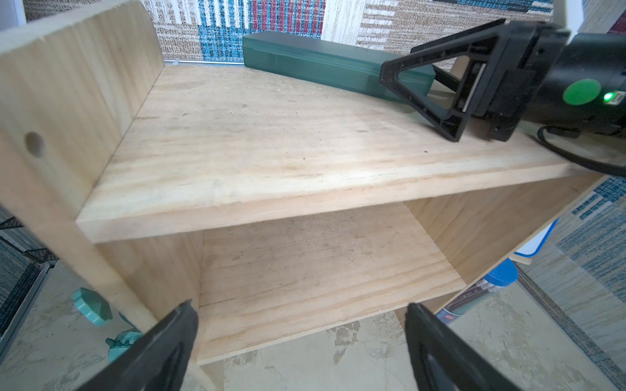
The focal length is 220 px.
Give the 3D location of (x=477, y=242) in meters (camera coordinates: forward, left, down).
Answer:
(0.299, -0.239, 0.068)

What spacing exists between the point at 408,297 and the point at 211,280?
26.8 centimetres

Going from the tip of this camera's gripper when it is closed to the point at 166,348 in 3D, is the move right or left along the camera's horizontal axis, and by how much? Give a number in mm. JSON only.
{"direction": "left", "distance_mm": 47}

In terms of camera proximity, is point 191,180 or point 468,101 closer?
point 191,180

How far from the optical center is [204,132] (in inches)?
5.46

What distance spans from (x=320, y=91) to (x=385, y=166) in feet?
0.375

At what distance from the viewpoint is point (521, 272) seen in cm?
60.6

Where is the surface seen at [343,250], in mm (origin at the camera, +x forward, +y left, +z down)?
(343, -64, 88)

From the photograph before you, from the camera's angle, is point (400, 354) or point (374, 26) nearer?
point (374, 26)

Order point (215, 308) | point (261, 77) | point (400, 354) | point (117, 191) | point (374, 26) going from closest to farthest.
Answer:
point (117, 191), point (261, 77), point (215, 308), point (374, 26), point (400, 354)

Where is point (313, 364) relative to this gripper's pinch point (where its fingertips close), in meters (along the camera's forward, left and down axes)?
(0.317, -0.021, 0.258)

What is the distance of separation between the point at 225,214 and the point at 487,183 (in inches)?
6.42

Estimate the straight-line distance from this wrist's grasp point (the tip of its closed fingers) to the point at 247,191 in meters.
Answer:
0.058

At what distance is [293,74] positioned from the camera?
231 millimetres

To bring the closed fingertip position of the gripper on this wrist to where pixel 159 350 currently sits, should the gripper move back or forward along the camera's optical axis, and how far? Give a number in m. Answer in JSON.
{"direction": "back", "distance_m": 0.023}

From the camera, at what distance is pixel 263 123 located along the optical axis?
6.11 inches

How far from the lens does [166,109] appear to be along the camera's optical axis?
157mm

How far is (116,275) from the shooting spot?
115mm

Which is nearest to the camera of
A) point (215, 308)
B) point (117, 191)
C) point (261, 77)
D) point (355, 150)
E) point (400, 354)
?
point (117, 191)

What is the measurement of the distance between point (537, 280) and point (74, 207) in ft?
3.037

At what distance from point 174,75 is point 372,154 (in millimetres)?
197

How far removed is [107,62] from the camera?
0.122 meters

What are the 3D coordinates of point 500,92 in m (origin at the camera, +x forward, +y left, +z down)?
(0.138, -0.125, -0.058)

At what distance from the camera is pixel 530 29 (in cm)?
12.1

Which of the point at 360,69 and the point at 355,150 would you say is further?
the point at 360,69

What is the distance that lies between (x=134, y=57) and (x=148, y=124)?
2.26 inches

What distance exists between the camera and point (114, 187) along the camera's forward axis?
10.1cm
